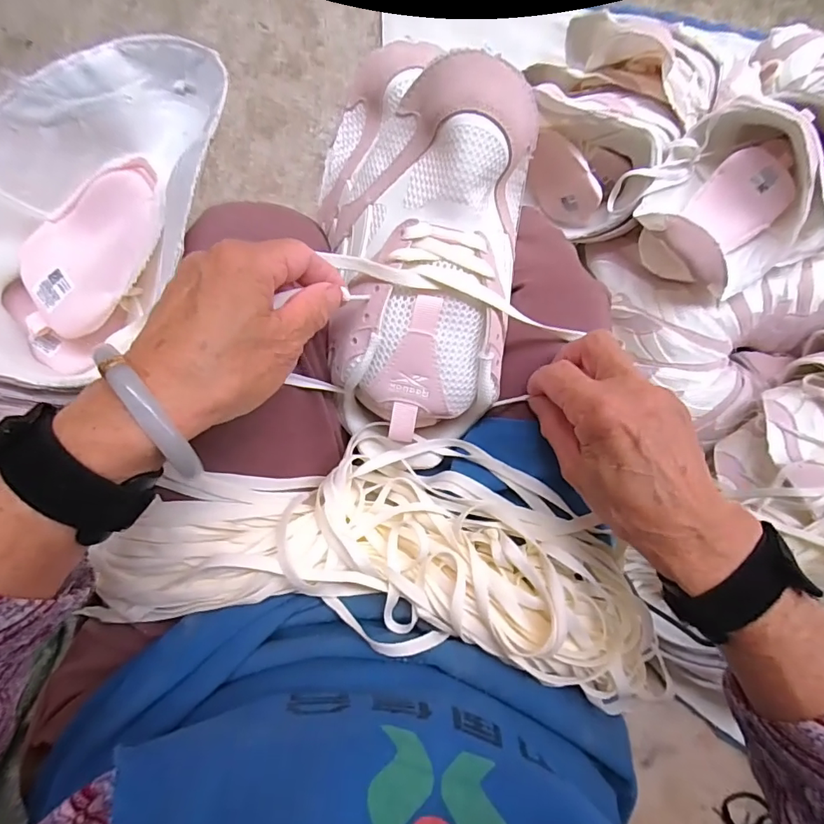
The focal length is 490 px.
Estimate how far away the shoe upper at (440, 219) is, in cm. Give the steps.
Edge pixels: (459, 48), (402, 442)
Actual span ~ 24.6 cm
Span in pixels = sqrt((459 - 402)**2 + (442 - 48)**2) = 398 px
Depth = focal length * actual span / span in pixels = 490 * 24.6 / 398 = 30.3 cm
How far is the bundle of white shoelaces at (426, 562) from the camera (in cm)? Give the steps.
Edge pixels: (90, 555), (661, 657)
Actual span ~ 36.6 cm
Span in pixels = sqrt((661 - 90)**2 + (657 - 555)**2) = 580 px
Depth = focal length * actual span / span in pixels = 490 * 36.6 / 580 = 30.9 cm
